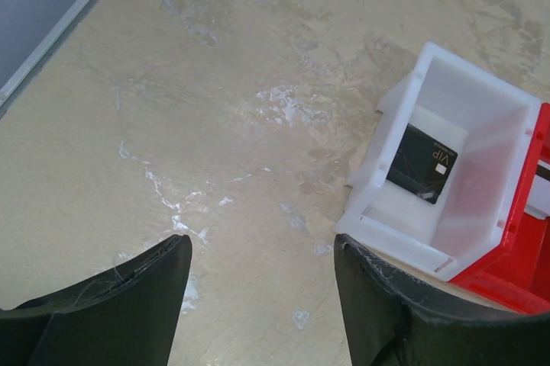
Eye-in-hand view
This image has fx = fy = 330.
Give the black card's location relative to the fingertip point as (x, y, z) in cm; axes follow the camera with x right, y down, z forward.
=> (15.9, -5.0, 19.7)
